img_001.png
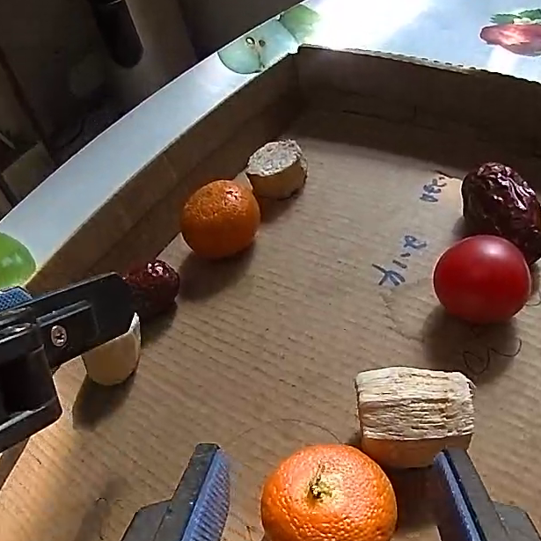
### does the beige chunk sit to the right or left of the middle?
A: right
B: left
A: right

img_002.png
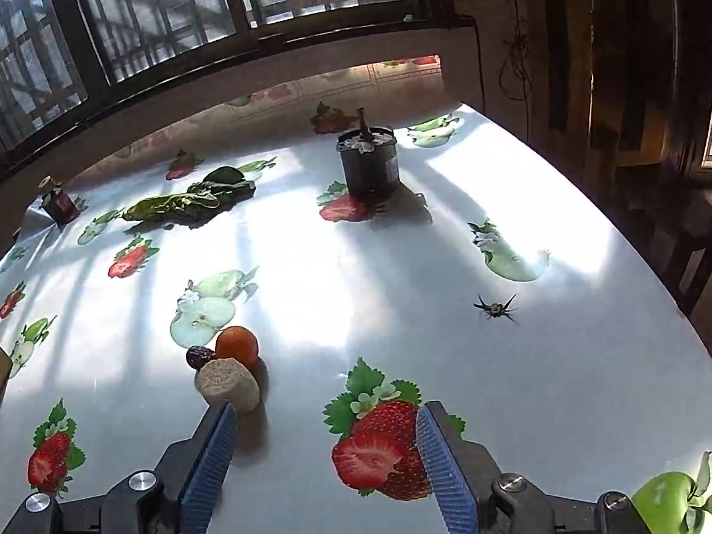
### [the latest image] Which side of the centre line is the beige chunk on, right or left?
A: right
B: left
B: left

